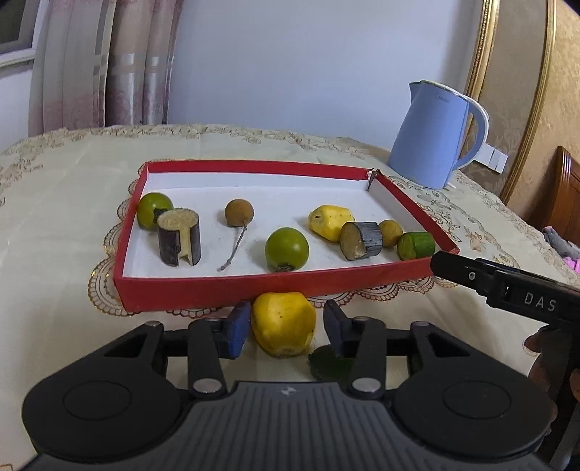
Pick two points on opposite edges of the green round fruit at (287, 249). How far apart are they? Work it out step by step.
Physical size ≈ 3.4 cm
Edges: (264, 249), (309, 249)
Apparent size = 309 − 264 = 45 px
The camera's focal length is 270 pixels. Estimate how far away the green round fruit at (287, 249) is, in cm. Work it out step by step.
Depth = focal length × physical size ÷ apparent size = 270 × 3.4 ÷ 45 = 20.4 cm
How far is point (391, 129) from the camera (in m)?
1.046
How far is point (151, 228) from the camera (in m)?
0.224
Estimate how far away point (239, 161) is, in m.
0.310
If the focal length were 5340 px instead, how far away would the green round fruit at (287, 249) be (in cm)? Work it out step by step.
Depth = focal length × physical size ÷ apparent size = 5340 × 3.4 ÷ 45 = 403.5 cm
